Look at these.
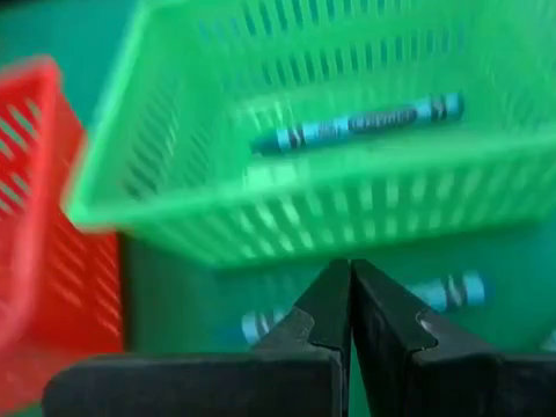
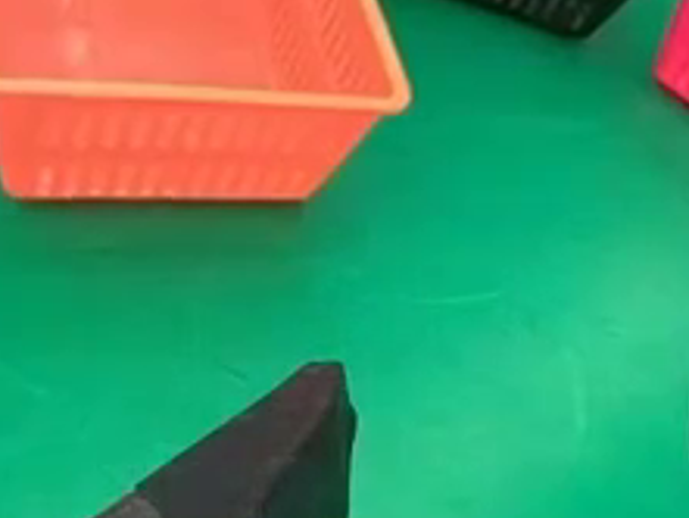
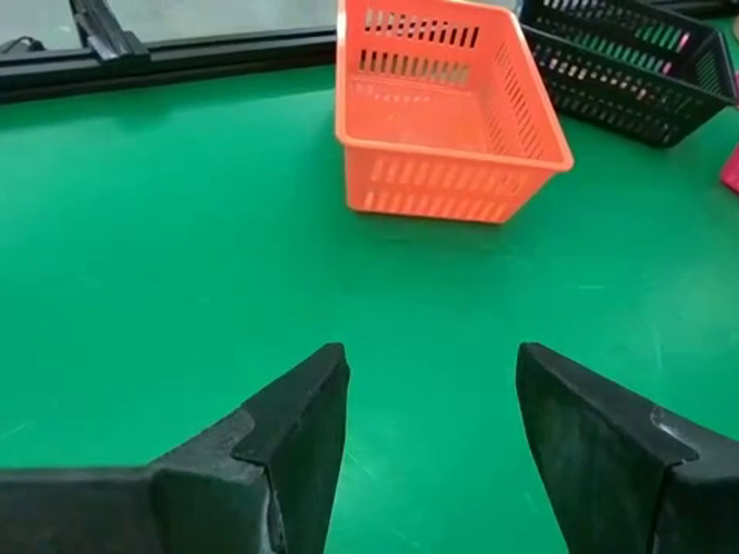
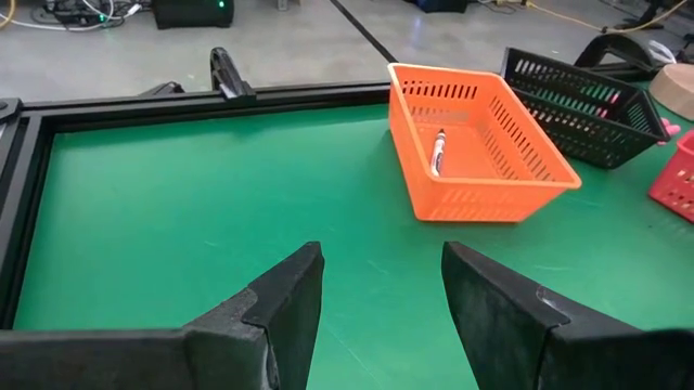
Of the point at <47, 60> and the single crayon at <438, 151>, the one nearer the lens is the single crayon at <438, 151>.
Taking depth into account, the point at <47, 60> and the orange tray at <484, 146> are 225.9 cm apart.
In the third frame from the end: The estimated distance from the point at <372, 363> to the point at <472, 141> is 11.2 cm.
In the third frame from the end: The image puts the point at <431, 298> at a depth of 32.3 cm.
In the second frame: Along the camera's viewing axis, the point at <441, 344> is 31.4 cm out.
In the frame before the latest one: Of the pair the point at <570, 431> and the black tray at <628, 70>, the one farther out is the black tray at <628, 70>.
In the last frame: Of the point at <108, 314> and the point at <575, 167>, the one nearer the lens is the point at <108, 314>.
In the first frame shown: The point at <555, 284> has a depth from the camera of 10.9 cm.
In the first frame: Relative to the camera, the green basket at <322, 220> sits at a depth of 11.7 cm.
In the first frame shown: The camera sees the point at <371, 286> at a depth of 8.3 cm.
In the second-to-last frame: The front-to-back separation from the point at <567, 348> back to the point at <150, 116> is 4.9 cm.
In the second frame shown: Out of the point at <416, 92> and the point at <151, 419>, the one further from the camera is the point at <416, 92>.
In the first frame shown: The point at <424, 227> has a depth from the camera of 12.6 cm.
